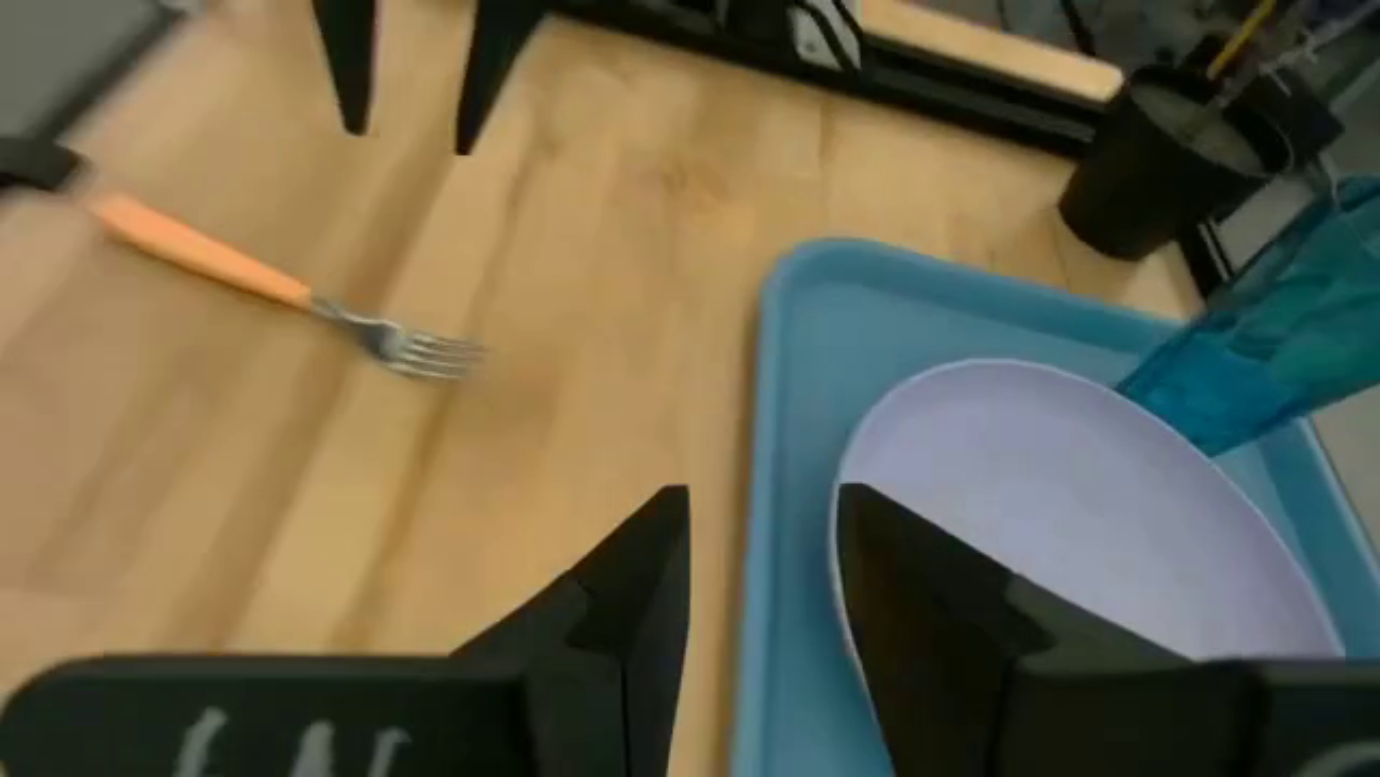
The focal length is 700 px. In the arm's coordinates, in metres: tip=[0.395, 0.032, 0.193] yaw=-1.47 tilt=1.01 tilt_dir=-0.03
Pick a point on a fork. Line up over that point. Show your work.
Fork: pixel (419, 355)
Going straight down, the gripper lands at: (620, 739)
Offset right in the picture ~ -0.107 m
Offset up in the picture ~ 0.161 m
Picture right, in the arm's axes = (cos(yaw), sin(yaw)) = (cos(-1.47), sin(-1.47)) = (0.101, -0.995)
Picture up, in the arm's axes = (-sin(yaw), cos(yaw)) = (0.995, 0.101)
Move = offset right * picture right + offset up * picture up = -0.107 * (0.101, -0.995) + 0.161 * (0.995, 0.101) = (0.149, 0.123) m
New position = tip + move = (0.395, 0.032) + (0.149, 0.123) = (0.544, 0.155) m
Distance to move = sqrt(0.149**2 + 0.123**2) = 0.193 m
Lined up already (within 0.02 m)? 0.193 >= 0.02, so no
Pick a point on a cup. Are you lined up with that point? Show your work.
Cup: pixel (1273, 355)
Going straight down, the gripper lands at: (620, 739)
Offset right in the picture ~ 0.294 m
Offset up in the picture ~ 0.160 m
Picture right, in the arm's axes = (cos(yaw), sin(yaw)) = (cos(-1.47), sin(-1.47)) = (0.101, -0.995)
Picture up, in the arm's axes = (-sin(yaw), cos(yaw)) = (0.995, 0.101)
Move = offset right * picture right + offset up * picture up = 0.294 * (0.101, -0.995) + 0.160 * (0.995, 0.101) = (0.189, -0.276) m
New position = tip + move = (0.395, 0.032) + (0.189, -0.276) = (0.584, -0.244) m
Distance to move = sqrt(0.189**2 + (-0.276)**2) = 0.335 m
Lined up (within 0.02 m)? 0.335 >= 0.02, so no
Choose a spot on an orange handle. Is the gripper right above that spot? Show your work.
Orange handle: pixel (156, 234)
Going straight down, the gripper lands at: (620, 739)
Offset right in the picture ~ -0.238 m
Offset up in the picture ~ 0.206 m
Picture right, in the arm's axes = (cos(yaw), sin(yaw)) = (cos(-1.47), sin(-1.47)) = (0.101, -0.995)
Picture up, in the arm's axes = (-sin(yaw), cos(yaw)) = (0.995, 0.101)
Move = offset right * picture right + offset up * picture up = -0.238 * (0.101, -0.995) + 0.206 * (0.995, 0.101) = (0.181, 0.258) m
New position = tip + move = (0.395, 0.032) + (0.181, 0.258) = (0.576, 0.290) m
Distance to move = sqrt(0.181**2 + 0.258**2) = 0.315 m
Lined up (within 0.02 m)? 0.315 >= 0.02, so no
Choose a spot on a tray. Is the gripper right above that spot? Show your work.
Tray: pixel (878, 311)
Going straight down, the gripper lands at: (620, 739)
Offset right in the picture ~ 0.137 m
Offset up in the picture ~ 0.233 m
Picture right, in the arm's axes = (cos(yaw), sin(yaw)) = (cos(-1.47), sin(-1.47)) = (0.101, -0.995)
Picture up, in the arm's axes = (-sin(yaw), cos(yaw)) = (0.995, 0.101)
Move = offset right * picture right + offset up * picture up = 0.137 * (0.101, -0.995) + 0.233 * (0.995, 0.101) = (0.246, -0.113) m
New position = tip + move = (0.395, 0.032) + (0.246, -0.113) = (0.641, -0.081) m
Distance to move = sqrt(0.246**2 + (-0.113)**2) = 0.271 m
Lined up (within 0.02 m)? 0.271 >= 0.02, so no
